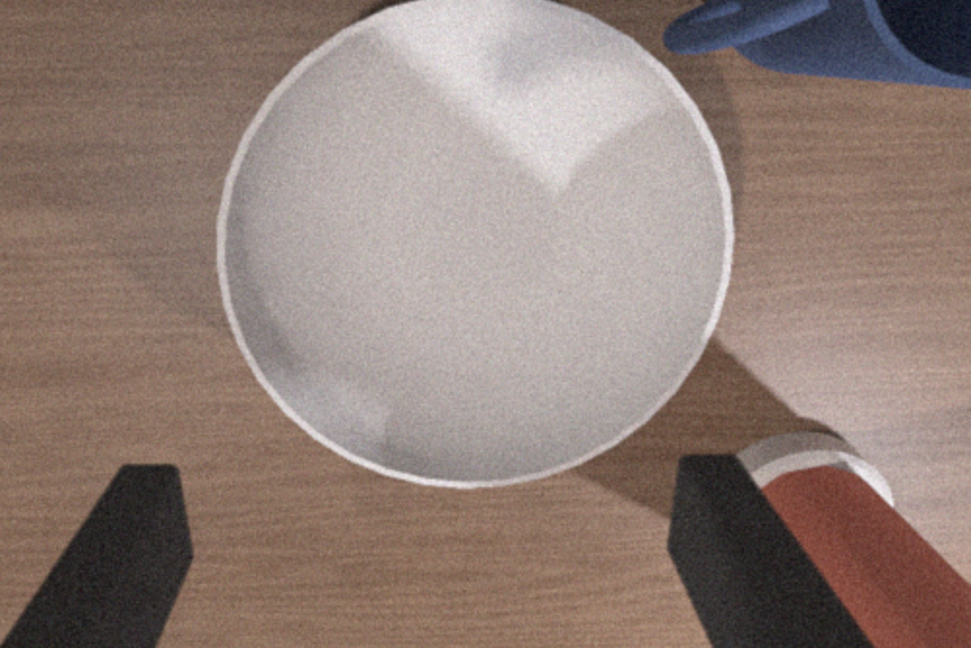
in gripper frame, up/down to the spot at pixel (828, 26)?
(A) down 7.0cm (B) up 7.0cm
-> B
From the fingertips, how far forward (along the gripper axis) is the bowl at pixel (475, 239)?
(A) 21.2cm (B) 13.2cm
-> A
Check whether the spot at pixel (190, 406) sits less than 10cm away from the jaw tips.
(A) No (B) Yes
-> A
